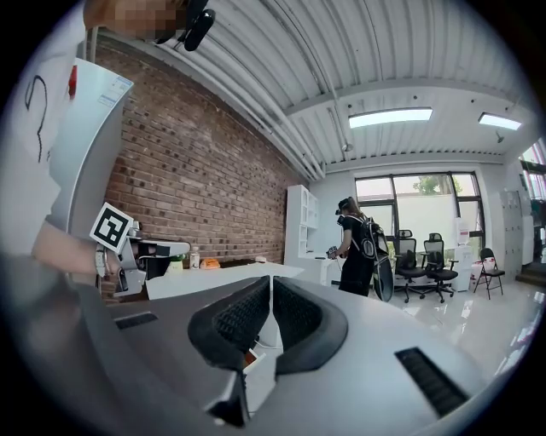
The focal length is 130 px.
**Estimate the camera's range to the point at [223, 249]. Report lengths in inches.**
around 47.2 inches

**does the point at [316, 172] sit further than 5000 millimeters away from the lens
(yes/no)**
no

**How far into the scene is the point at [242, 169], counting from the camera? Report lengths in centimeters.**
around 144.1 centimeters

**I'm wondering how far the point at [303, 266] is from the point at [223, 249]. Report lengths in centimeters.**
around 117.9 centimeters

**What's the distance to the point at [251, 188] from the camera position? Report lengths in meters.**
around 1.556 meters

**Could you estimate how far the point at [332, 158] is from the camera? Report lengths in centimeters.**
around 276.7 centimeters

